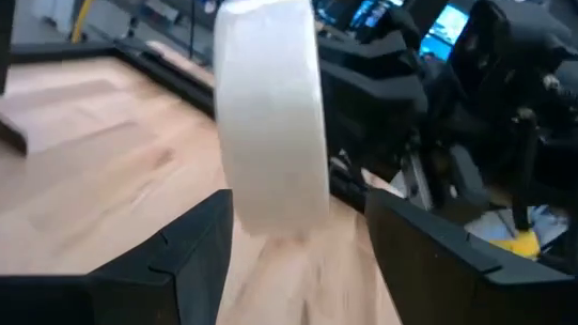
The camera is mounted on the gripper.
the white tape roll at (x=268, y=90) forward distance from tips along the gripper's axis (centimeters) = 2.0
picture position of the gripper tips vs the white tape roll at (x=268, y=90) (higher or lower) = lower
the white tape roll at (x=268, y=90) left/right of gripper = left
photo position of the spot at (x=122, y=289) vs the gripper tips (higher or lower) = lower
